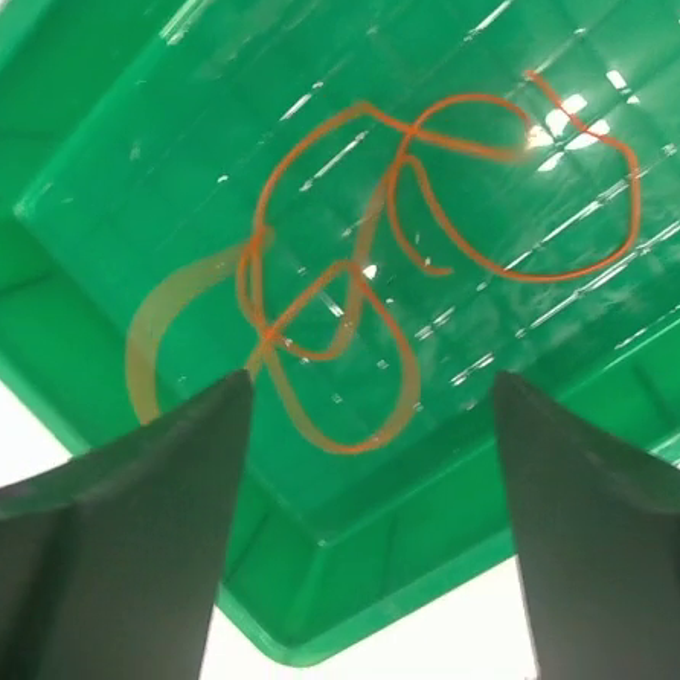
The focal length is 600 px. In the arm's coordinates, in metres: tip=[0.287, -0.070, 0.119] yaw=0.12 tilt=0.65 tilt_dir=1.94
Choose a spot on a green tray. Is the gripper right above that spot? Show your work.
Green tray: at (105, 137)
Going straight down, the gripper lands at: (417, 303)
Offset right in the picture ≈ -0.135 m
Offset up in the picture ≈ 0.068 m
Picture right, in the arm's axes = (cos(yaw), sin(yaw)) = (cos(0.12), sin(0.12)) = (0.993, 0.120)
Picture up, in the arm's axes = (-sin(yaw), cos(yaw)) = (-0.120, 0.993)
Move = offset right × picture right + offset up × picture up = -0.135 × (0.993, 0.120) + 0.068 × (-0.120, 0.993) = (-0.142, 0.051) m
Target = tip + move = (0.287, -0.070) + (-0.142, 0.051) = (0.145, -0.019) m
Distance to move = √((-0.142)² + 0.051²) = 0.151 m
Lined up (within 0.02 m)? 0.151 ≥ 0.02, so no
